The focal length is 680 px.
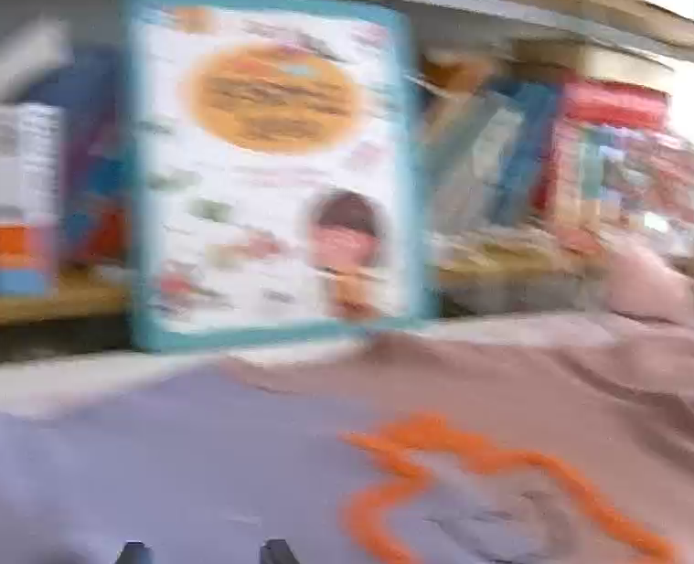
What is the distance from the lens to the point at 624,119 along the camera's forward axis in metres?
0.78

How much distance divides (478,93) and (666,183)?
281mm

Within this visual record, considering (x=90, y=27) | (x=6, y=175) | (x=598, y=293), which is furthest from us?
(x=598, y=293)

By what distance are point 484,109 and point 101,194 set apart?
15.41 inches

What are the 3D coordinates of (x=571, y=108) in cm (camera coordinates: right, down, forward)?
(26.3, -20.4, 74.5)

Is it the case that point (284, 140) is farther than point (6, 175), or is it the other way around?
point (284, 140)

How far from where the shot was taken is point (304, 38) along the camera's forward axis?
548 mm

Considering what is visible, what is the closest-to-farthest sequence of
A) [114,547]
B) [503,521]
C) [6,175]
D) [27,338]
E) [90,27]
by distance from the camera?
[114,547], [503,521], [6,175], [27,338], [90,27]

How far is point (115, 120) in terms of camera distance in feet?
1.74

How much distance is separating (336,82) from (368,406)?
28.5 centimetres

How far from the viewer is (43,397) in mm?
405

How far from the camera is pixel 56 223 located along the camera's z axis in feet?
1.63

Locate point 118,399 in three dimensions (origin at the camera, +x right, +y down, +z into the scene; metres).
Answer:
(-0.135, 0.068, 0.384)

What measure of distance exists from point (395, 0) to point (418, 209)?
10.98 inches

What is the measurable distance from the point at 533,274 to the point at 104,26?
47.2 centimetres

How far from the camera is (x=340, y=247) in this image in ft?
1.82

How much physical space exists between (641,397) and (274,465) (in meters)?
0.27

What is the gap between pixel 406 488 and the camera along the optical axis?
32.5 cm

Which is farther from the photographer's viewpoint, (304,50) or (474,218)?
(474,218)

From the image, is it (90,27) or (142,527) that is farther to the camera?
(90,27)

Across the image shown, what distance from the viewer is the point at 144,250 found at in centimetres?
48.7

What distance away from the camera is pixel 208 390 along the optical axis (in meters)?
0.40

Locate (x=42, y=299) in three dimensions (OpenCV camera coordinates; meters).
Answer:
(-0.225, 0.009, 0.474)
